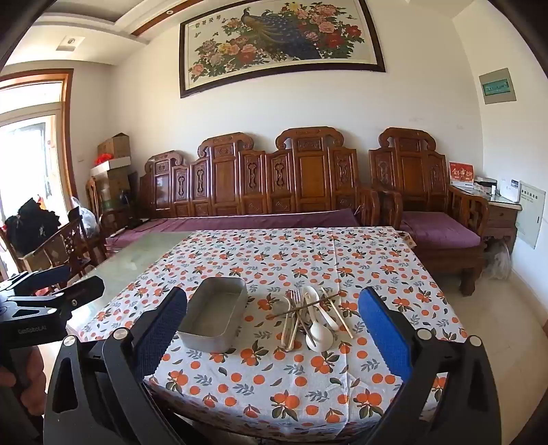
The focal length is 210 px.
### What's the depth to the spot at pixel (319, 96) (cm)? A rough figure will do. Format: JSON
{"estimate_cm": 139}

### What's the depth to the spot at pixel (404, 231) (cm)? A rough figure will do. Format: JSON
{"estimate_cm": 93}

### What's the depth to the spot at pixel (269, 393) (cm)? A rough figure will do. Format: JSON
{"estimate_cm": 28}

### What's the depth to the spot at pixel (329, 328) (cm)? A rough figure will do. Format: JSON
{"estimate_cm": 41}

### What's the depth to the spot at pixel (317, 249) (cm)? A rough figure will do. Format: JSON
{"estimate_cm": 76}

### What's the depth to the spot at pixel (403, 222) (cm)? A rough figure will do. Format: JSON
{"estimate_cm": 112}

